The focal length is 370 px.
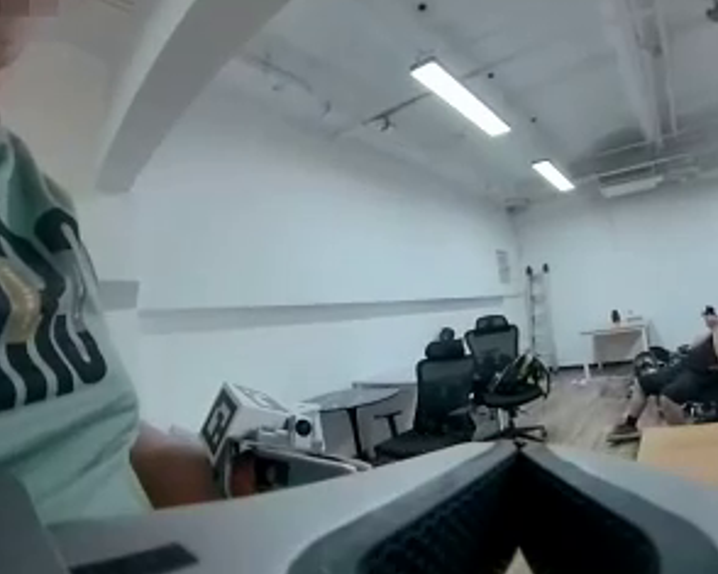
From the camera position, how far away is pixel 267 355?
10.062ft

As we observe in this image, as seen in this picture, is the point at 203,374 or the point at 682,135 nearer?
the point at 203,374

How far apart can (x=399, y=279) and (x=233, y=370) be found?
78.20 inches

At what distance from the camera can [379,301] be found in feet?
12.85

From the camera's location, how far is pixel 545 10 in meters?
2.19

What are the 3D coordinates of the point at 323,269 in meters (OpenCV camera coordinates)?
(-0.318, -0.151, 3.489)

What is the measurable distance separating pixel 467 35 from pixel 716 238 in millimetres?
4480

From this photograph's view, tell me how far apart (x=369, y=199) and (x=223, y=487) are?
12.351 ft

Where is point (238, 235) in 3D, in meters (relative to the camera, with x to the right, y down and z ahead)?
(-0.926, -0.375, 2.975)

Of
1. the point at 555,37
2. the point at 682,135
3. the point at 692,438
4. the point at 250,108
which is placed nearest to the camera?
the point at 692,438

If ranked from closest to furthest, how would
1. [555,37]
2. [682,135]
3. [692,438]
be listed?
1. [692,438]
2. [555,37]
3. [682,135]

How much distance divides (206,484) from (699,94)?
5.41m

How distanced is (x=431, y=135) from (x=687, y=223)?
12.961 feet

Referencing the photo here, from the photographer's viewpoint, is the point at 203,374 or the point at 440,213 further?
the point at 440,213

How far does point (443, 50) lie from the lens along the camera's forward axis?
9.022 feet

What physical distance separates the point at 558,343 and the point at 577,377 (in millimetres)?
720

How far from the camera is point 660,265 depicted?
4.11 metres

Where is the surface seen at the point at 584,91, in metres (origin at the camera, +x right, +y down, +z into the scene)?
(2.244, -2.161, 3.106)

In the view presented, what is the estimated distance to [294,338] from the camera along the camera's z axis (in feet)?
10.64

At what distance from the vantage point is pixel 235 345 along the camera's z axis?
2.91 m

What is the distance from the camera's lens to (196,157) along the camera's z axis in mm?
2768

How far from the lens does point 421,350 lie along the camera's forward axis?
429.3cm

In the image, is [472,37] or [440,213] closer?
[472,37]
